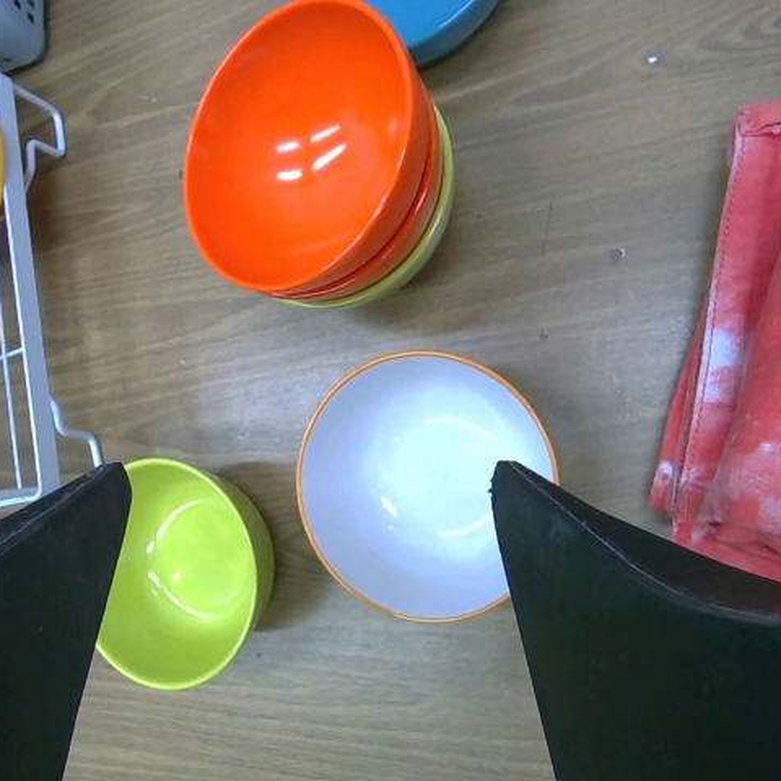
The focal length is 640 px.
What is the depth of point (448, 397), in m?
0.296
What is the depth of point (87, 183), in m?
0.417
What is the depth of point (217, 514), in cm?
35.5
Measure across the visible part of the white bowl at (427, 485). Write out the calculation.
Physical span ≈ 11.0 cm
Edge pixels: (368, 602), (472, 361)
Span in pixels = √((472 - 368)² + (602 - 361)²) = 262 px
